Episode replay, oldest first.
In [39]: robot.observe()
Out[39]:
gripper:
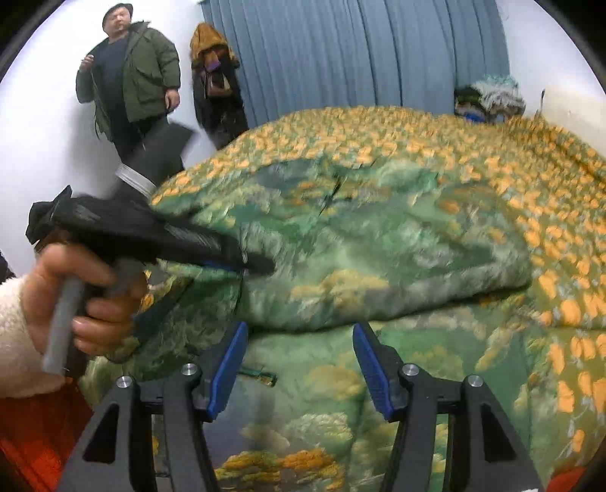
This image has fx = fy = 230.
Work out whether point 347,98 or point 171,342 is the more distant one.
point 347,98

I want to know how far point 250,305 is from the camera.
~17.7 centimetres

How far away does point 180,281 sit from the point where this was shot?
~22.1 centimetres

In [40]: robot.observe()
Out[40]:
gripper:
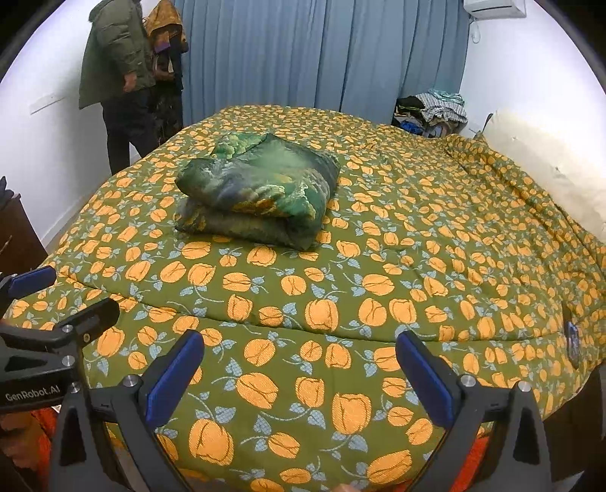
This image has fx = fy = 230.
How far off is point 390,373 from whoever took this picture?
~20.9 centimetres

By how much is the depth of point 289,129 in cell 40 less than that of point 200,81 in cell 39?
68.4 centimetres

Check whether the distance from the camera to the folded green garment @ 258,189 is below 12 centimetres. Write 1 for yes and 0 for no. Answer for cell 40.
0

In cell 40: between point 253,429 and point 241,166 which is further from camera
point 241,166

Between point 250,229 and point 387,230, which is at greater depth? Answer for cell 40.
point 387,230

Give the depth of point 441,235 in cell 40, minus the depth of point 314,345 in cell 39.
28.3 centimetres

